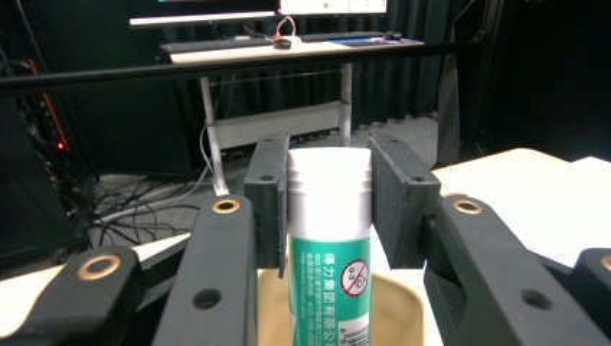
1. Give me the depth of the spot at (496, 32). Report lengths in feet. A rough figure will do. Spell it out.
Four feet.
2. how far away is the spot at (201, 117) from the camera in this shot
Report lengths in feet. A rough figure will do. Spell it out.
Six feet.
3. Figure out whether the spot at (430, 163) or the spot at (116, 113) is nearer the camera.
The spot at (116, 113).
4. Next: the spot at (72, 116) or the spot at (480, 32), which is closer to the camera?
The spot at (480, 32).
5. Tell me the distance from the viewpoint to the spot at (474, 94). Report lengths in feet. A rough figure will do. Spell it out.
Four feet.
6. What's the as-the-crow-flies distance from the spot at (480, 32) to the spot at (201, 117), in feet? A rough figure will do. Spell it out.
Five feet.
